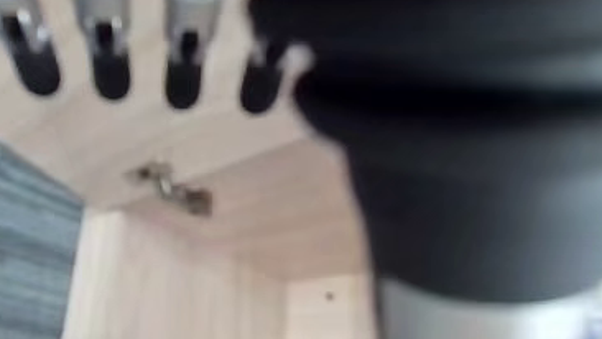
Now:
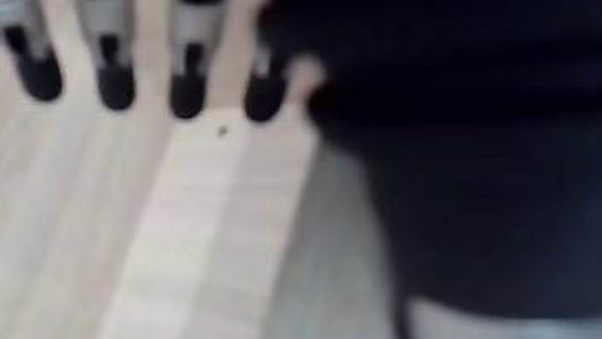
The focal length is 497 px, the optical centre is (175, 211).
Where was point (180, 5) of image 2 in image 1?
on the gripper
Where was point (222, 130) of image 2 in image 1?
[329, 295]
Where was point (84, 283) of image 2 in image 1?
out of view
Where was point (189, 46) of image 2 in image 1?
on the gripper
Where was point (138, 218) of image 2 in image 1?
out of view
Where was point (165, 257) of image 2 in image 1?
out of view
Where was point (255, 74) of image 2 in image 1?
on the gripper
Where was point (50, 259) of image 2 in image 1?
out of view
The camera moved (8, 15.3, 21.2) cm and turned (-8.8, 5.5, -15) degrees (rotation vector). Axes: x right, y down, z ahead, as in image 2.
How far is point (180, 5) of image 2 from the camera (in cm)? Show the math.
In image 1: it moves with the camera, so can't triangulate
Depth ≈ 10.6 cm
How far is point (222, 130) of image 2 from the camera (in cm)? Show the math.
In image 1: (329, 295)
Lens distortion: small
Corrected for the turn = (329, 295) rotated by (8.8, -5.5, 15) degrees = (260, 247)
Parallax in y = 247 - 130 = 117 px
Pixels from centre = 247 - 211 = 36 px
Depth = (focal length * move down - pixels from centre * move ahead) / parallax = (497 * 15.3 - 36 * 21.2) / 117 = (7604.1 - 763.2) / 117 = 6840.9 / 117 = 58.5 cm
